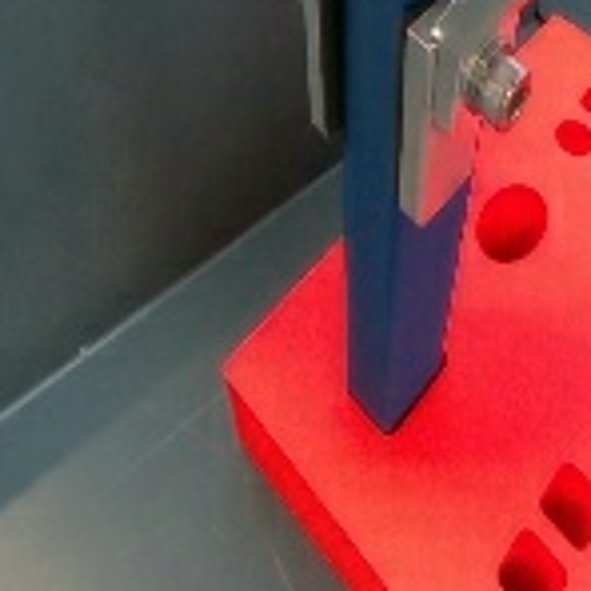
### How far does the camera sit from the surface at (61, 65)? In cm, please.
25.5 centimetres.

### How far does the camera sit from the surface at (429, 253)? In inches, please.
6.8 inches.

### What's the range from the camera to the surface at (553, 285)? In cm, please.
24.5 centimetres.

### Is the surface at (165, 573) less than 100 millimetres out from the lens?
No.

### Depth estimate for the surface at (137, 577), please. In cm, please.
26.0 centimetres.

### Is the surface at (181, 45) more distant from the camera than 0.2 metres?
Yes.

